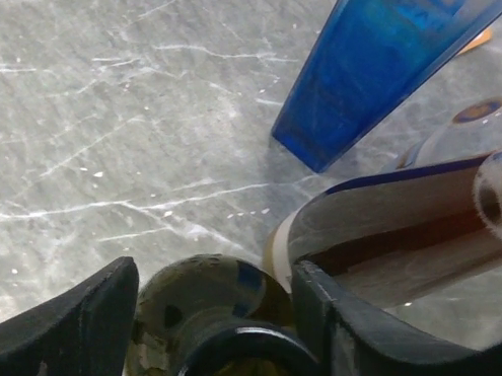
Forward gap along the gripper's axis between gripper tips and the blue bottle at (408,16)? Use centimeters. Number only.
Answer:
10.6
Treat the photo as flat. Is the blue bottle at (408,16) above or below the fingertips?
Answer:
above
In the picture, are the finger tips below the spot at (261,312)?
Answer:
no
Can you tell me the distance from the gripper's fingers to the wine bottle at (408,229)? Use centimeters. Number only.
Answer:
7.3
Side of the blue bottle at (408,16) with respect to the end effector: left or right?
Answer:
right
